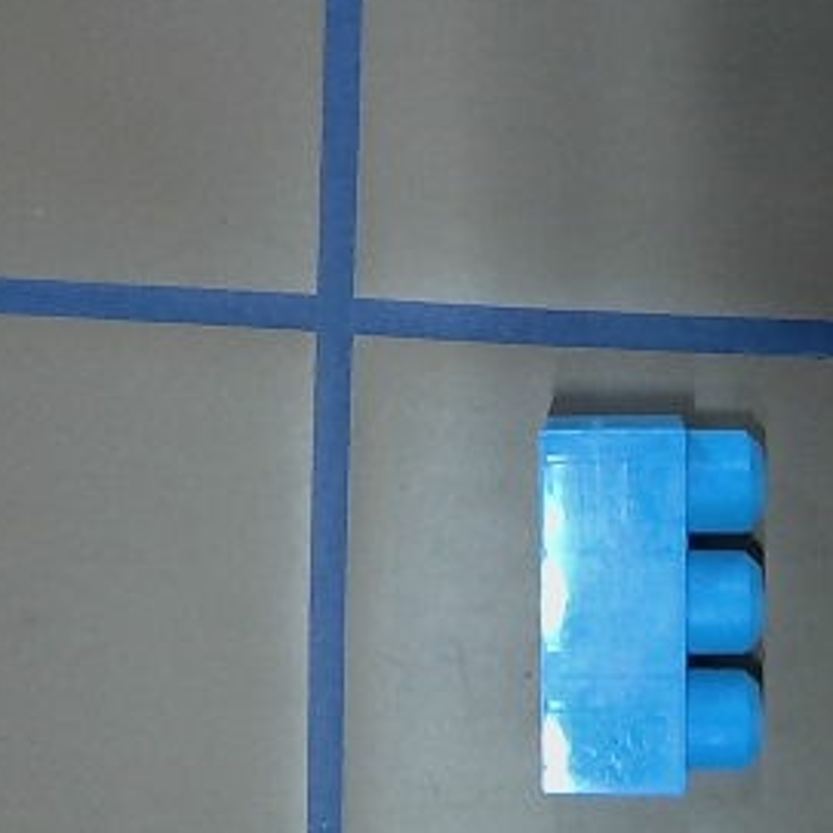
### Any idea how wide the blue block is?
5.7 cm

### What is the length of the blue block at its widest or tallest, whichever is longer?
9.7 cm

